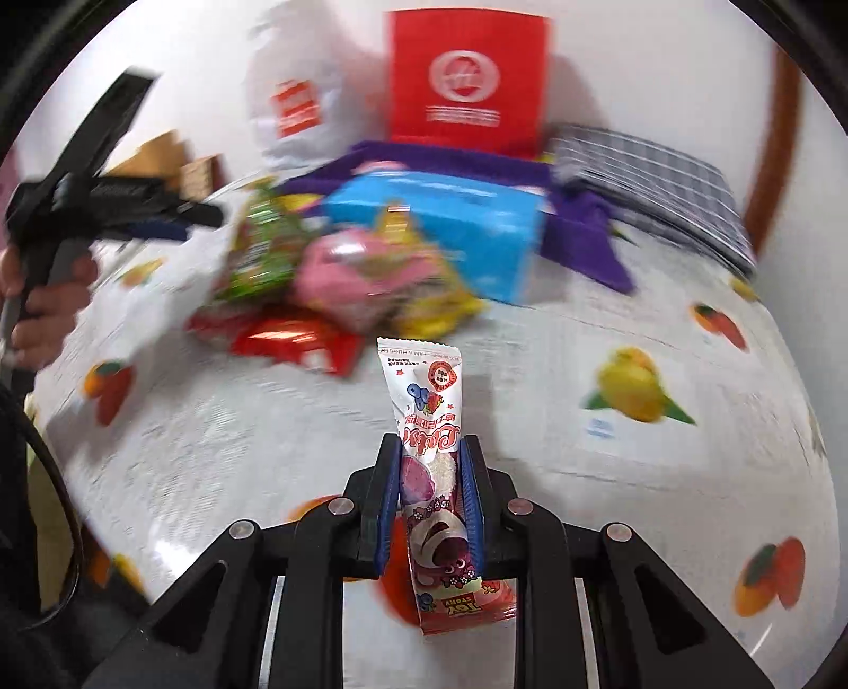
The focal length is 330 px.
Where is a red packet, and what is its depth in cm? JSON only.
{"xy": [297, 339], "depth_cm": 16.6}
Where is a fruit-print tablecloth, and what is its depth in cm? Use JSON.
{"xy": [583, 371], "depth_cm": 18.4}
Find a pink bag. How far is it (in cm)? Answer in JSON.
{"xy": [350, 271], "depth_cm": 15.3}
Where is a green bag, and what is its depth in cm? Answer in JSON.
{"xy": [260, 249], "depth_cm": 15.7}
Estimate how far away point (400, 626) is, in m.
0.10
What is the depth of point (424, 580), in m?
0.09
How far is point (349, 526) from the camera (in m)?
0.07
